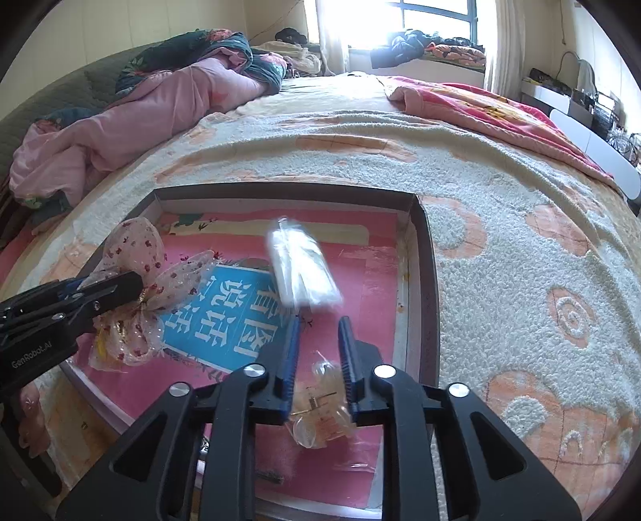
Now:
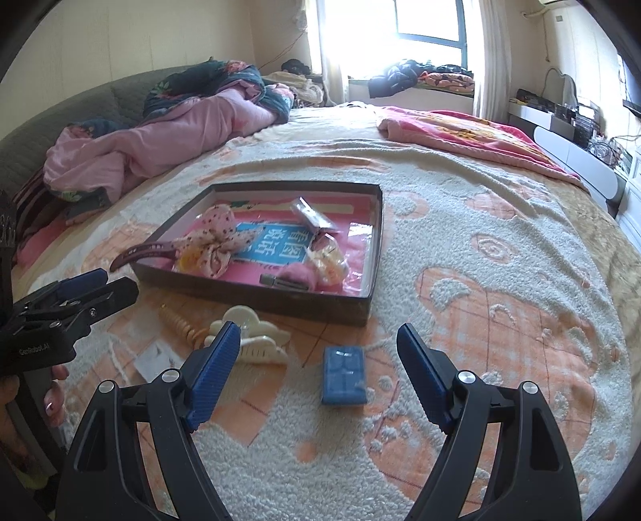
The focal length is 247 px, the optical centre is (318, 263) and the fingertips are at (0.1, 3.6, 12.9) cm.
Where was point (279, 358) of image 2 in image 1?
out of view
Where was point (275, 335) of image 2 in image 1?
out of view
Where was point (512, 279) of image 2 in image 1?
[591, 377]
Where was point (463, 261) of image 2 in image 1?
[542, 354]
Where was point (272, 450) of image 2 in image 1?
out of view
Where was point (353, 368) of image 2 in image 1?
out of view
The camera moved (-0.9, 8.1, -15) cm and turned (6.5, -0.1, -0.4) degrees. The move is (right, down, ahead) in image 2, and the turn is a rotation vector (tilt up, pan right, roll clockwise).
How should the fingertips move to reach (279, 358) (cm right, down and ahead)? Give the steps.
In image 1: out of view, so can't triangulate
Depth ≈ 17.9 cm
Right of the camera ≈ -3.0 cm
Down from the camera ≈ 7.3 cm
Offset = (right, down, depth) − fingertips = (-3.0, 7.3, 17.9) − (0.1, 3.6, 12.9) = (-3.1, 3.7, 5.0) cm
Would closing now pinch that exact spot? no
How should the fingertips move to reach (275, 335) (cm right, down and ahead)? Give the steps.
In image 1: out of view, so can't triangulate
Depth ≈ 18.6 cm
Right of the camera ≈ -3.4 cm
Down from the camera ≈ 5.7 cm
Offset = (right, down, depth) − fingertips = (-3.4, 5.7, 18.6) − (0.1, 3.6, 12.9) = (-3.5, 2.1, 5.7) cm
Would closing now pinch that exact spot? no
